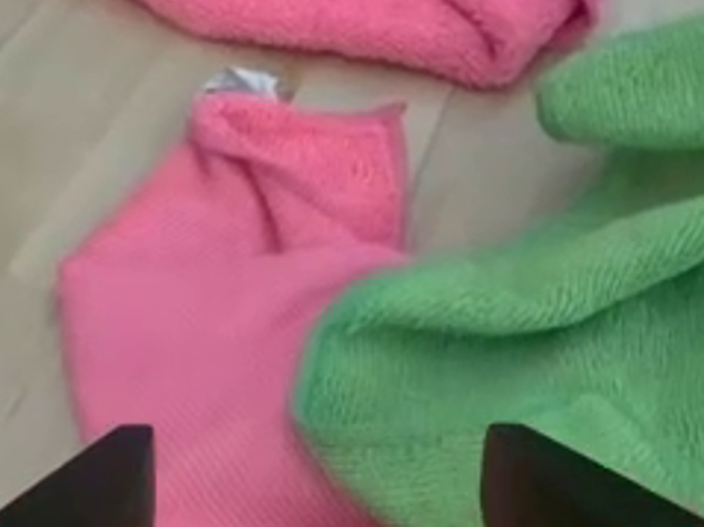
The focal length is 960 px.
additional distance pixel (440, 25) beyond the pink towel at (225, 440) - 10.4 cm.
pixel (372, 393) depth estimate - 22.8 cm.
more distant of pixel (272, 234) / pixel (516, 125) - Pixel (516, 125).
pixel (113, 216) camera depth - 26.5 cm.
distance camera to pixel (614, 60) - 27.3 cm.
